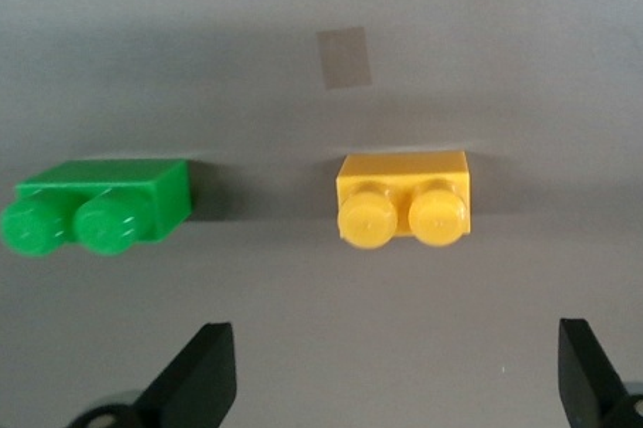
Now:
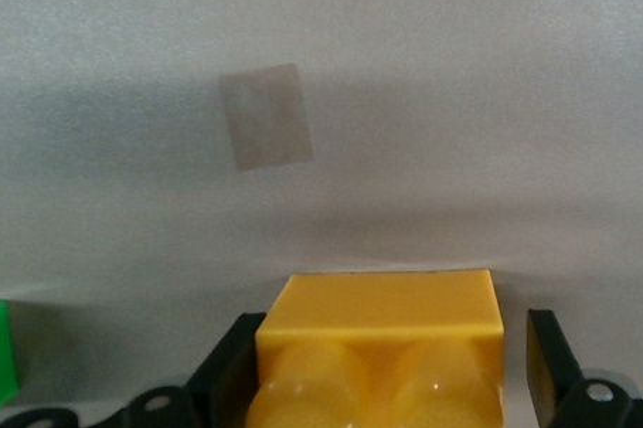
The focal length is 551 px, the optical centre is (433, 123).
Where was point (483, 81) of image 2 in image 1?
[475, 42]
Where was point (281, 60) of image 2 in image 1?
[354, 24]
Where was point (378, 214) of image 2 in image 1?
[408, 119]
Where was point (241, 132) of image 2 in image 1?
[328, 66]
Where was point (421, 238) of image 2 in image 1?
[432, 134]
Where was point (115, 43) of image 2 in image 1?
[255, 8]
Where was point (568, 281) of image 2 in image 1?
[518, 164]
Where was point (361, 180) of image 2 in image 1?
[399, 98]
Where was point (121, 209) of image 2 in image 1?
[254, 108]
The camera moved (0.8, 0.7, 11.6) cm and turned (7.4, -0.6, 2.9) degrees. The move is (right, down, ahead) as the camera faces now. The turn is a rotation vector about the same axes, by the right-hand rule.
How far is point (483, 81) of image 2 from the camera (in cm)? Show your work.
Match in image 1: (475, 42)
Lens distortion: small
Corrected for the turn = (475, 42) rotated by (-7.4, 0.6, -2.9) degrees = (478, 112)
Parallax in y = 112 - 81 = 31 px
Pixels from centre = 112 - 123 = -11 px
Depth = (focal length · move down - pixels from centre · move ahead) / parallax = (551 · 0.7 - (-11) · 11.6) / 31 = (385.7 - (-127.6)) / 31 = 513.3 / 31 = 16.6 cm
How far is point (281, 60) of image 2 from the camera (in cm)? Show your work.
Match in image 1: (354, 24)
Lens distortion: small
Corrected for the turn = (354, 24) rotated by (-7.4, 0.6, -2.9) degrees = (358, 100)
Parallax in x = 358 - 281 = 77 px
Pixels from centre = 358 - 433 = -75 px
Depth = (focal length · move right - pixels from centre · move ahead) / parallax = (551 · 0.8 - (-75) · 11.6) / 77 = (440.8 - (-870)) / 77 = 1310.8 / 77 = 17.0 cm
